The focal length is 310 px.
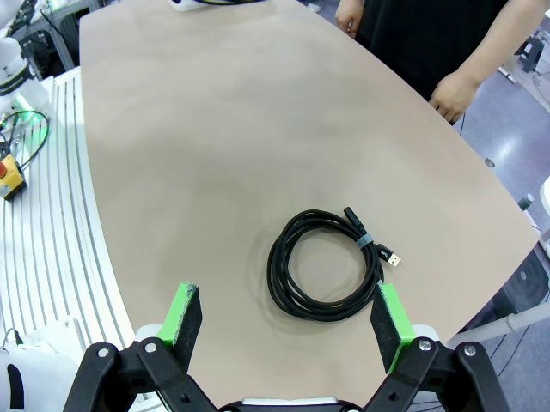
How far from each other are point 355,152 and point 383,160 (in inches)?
1.80

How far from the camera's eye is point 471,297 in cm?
34.7

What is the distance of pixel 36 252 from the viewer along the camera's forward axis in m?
0.50

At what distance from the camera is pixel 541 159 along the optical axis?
5.722 ft

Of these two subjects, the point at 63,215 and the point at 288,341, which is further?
the point at 63,215

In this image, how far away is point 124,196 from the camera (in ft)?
1.32

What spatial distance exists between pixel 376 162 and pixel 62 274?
0.59 m

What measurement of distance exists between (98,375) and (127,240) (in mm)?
331

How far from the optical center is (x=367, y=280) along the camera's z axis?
13.27 inches

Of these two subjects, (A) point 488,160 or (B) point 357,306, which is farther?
(A) point 488,160

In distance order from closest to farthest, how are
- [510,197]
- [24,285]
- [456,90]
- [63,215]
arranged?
[510,197] → [24,285] → [63,215] → [456,90]

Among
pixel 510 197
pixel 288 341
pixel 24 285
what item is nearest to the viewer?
pixel 288 341

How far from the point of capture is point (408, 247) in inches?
14.94

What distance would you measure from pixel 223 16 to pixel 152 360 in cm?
80.0

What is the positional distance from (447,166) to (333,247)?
251 mm

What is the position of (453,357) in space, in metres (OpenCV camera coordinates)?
(0.059, 0.048, 0.083)

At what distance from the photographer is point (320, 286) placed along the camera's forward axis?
1.155 ft

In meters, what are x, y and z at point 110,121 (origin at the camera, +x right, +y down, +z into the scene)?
(-0.292, -0.161, 0.475)

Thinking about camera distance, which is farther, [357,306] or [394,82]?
[394,82]

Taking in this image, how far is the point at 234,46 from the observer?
0.59 meters

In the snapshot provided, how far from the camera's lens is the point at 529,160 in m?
1.72

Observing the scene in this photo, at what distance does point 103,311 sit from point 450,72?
2.878 ft

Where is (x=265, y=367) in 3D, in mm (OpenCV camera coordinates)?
(-12, 167, 305)
